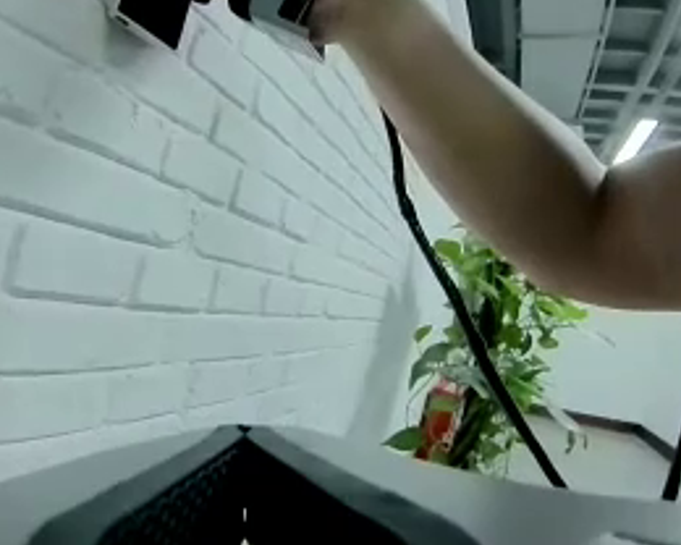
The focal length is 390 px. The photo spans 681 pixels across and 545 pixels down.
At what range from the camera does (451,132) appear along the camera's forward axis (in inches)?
10.48

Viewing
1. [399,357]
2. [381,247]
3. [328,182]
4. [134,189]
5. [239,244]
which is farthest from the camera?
[399,357]

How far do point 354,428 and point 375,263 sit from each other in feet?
1.794

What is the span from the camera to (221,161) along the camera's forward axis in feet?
1.439

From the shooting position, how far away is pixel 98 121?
27.6 centimetres

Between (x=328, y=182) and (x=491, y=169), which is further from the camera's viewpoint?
(x=328, y=182)

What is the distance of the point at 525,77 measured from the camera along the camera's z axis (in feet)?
10.670

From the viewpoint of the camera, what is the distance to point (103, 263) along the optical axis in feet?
1.017

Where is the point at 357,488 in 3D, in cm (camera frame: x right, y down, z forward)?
(0.5, 4.7, 8.2)

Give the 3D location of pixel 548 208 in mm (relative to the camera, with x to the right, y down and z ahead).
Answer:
(146, -42, 270)

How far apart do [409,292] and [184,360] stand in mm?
1277

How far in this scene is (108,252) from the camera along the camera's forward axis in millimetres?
313

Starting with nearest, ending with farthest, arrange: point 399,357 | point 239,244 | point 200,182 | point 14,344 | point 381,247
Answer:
1. point 14,344
2. point 200,182
3. point 239,244
4. point 381,247
5. point 399,357

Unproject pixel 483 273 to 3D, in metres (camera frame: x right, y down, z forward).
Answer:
(0.539, 0.008, 1.510)

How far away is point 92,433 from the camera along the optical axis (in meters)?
0.326

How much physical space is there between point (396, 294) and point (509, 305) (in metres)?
0.457

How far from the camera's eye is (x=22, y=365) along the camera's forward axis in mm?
248

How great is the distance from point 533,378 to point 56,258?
1.419m

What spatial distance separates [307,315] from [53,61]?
599 mm

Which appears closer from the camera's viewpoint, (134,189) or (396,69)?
(396,69)

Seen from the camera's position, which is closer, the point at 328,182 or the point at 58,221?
the point at 58,221

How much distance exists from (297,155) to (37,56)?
425mm

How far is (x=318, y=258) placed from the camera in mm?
745
